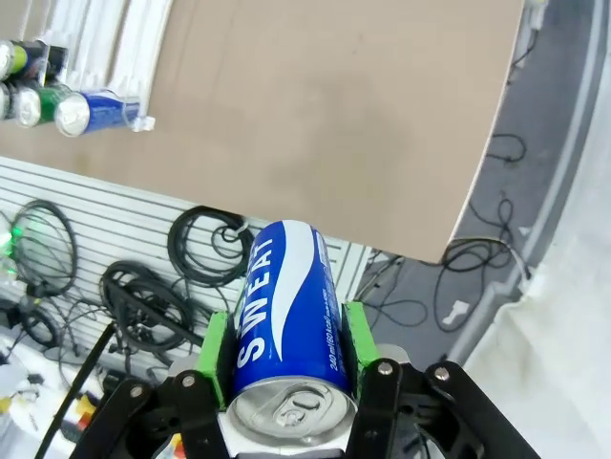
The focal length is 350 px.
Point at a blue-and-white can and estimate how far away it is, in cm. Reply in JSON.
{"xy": [291, 382], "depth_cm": 10.7}
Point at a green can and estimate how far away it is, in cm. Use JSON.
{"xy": [36, 102], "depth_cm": 30.1}
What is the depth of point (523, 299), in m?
1.47
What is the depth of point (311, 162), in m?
0.47
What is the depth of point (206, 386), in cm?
9.7
